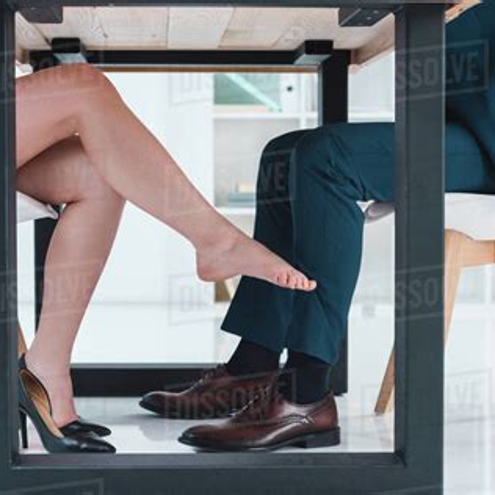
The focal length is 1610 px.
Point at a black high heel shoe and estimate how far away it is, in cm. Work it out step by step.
Location: (46, 423)
Edges: (18, 373), (96, 453)
Apparent size = √((96 - 18)² + (453 - 373)²) = 112 px
Real size ≈ 20.1 cm
Distance from the camera = focal length × real size / apparent size = 1610 × 20.1 / 112 = 288.9 cm
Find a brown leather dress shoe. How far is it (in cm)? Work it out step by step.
Location: (270, 426)
Edges: (179, 439), (336, 419)
Apparent size = √((336 - 179)² + (439 - 419)²) = 158 px
Real size ≈ 29.5 cm
Distance from the camera = focal length × real size / apparent size = 1610 × 29.5 / 158 = 300.6 cm
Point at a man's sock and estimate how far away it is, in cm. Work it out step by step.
Location: (252, 359)
Edges: (226, 364), (279, 357)
Apparent size = √((279 - 226)² + (364 - 357)²) = 53 px
Real size ≈ 11.4 cm
Distance from the camera = focal length × real size / apparent size = 1610 × 11.4 / 53 = 346.3 cm
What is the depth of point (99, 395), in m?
3.89
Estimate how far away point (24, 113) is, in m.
2.90
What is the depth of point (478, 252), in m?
3.48
